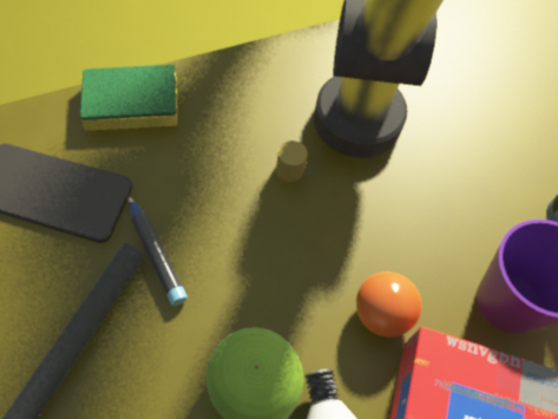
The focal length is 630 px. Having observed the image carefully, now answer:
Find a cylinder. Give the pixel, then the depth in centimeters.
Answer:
(290, 161), 63.4 centimeters

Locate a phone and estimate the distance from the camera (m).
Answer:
[52,192], 0.626 m

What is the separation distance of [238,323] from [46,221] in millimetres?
217

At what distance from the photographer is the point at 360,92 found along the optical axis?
61.3 cm

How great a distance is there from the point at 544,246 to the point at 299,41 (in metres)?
0.354

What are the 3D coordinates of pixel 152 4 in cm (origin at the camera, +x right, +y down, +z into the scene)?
(-39.1, -63.9, 188.0)

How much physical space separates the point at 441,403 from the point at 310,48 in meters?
0.421

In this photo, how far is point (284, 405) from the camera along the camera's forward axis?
0.506 metres

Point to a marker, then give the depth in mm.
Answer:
[157, 255], 597 mm

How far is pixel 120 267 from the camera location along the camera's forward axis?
0.579 meters

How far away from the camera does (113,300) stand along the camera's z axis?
57.5cm

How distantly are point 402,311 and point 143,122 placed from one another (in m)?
0.330

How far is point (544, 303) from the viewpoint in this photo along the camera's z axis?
24.13 inches

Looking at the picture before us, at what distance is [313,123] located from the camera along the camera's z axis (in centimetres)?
69.8

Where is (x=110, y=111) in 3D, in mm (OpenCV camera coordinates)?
(-181, -105, 653)

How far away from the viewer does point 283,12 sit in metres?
1.899

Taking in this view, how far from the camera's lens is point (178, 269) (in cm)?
61.0
